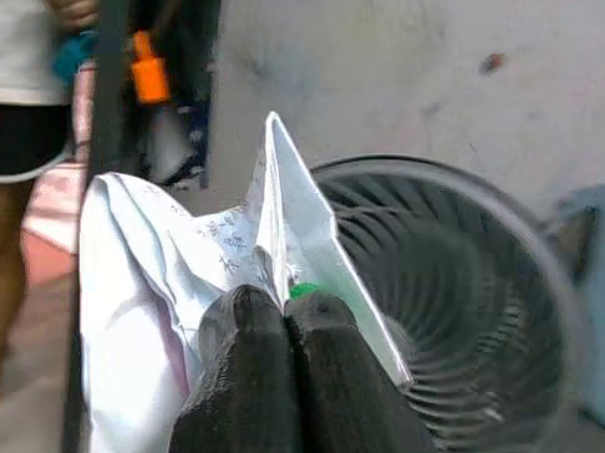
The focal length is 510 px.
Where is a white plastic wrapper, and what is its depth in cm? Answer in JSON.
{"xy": [157, 264], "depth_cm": 12.2}
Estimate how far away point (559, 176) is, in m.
0.952
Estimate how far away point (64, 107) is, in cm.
76.1
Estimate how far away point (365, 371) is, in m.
0.068
